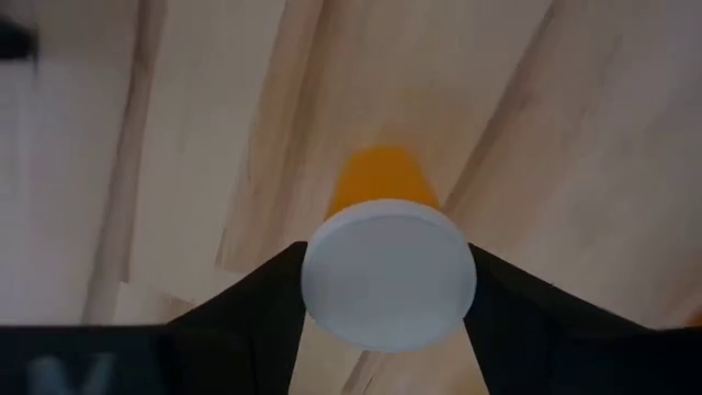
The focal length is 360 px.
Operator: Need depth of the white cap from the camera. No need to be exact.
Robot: ~3 in
